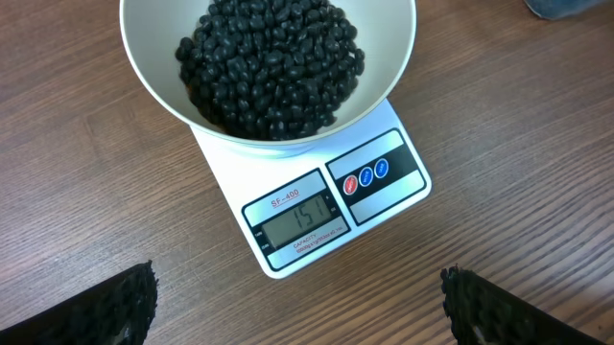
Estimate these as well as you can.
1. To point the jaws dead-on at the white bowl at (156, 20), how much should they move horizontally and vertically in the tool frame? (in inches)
It's 4 inches to the left and 3 inches up in the gripper's frame.
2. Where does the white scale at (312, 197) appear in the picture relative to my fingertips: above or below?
In the picture, the white scale at (312, 197) is above the fingertips.
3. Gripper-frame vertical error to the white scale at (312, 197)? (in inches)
It's 2 inches down in the gripper's frame.
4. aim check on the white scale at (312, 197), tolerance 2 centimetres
no
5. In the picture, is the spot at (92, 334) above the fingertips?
No.
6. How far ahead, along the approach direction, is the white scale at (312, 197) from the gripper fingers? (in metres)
0.14 metres from the fingertips.
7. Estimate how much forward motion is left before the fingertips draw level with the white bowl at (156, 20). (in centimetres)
Around 15 centimetres forward.
